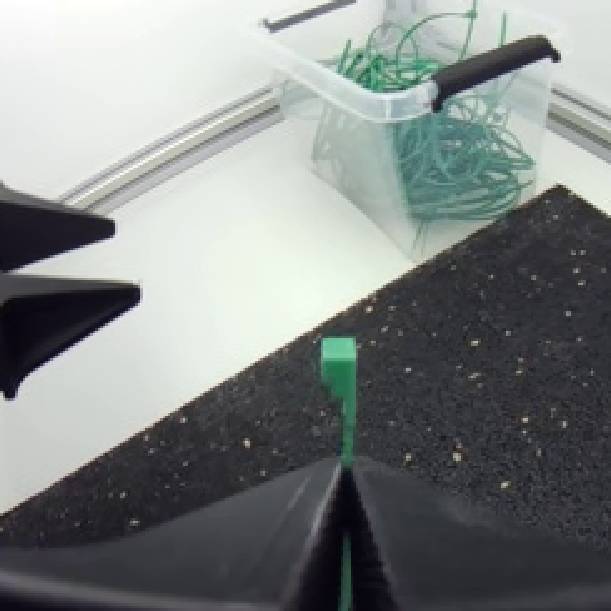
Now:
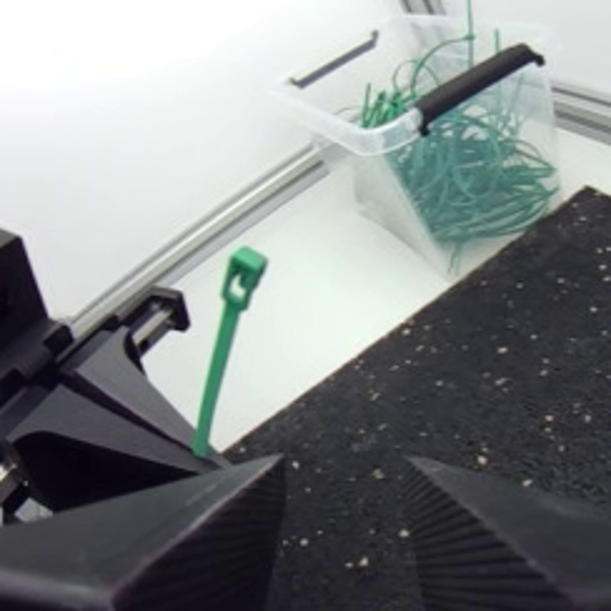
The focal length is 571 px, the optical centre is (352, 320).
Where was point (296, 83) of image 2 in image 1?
[269, 26]
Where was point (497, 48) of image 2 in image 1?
[505, 33]
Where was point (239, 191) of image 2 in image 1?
[177, 130]
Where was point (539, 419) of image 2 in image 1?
[515, 420]
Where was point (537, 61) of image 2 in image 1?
[553, 56]
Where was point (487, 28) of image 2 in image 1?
[493, 9]
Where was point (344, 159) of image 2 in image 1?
[310, 111]
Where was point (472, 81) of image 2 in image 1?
[487, 64]
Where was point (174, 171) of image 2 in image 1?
[113, 99]
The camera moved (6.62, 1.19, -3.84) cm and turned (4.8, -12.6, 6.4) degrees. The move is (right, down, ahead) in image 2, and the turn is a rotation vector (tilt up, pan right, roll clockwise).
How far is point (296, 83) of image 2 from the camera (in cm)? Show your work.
Match in image 1: (269, 26)
Lens distortion: too large to triangulate
Depth ≈ 59.0 cm
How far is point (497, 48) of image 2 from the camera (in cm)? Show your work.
Match in image 1: (505, 33)
Lens distortion: too large to triangulate
Depth ≈ 44.4 cm
